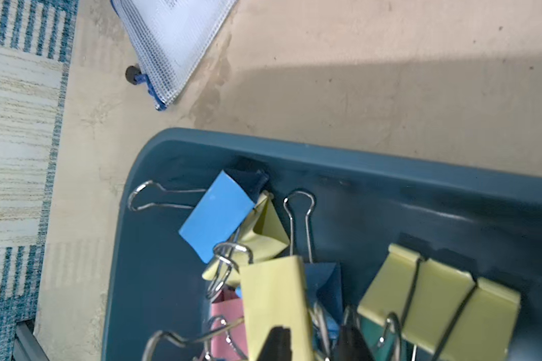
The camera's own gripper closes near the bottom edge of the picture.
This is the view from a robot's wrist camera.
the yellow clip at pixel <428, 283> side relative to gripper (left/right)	right
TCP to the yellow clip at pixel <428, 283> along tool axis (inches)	1.5
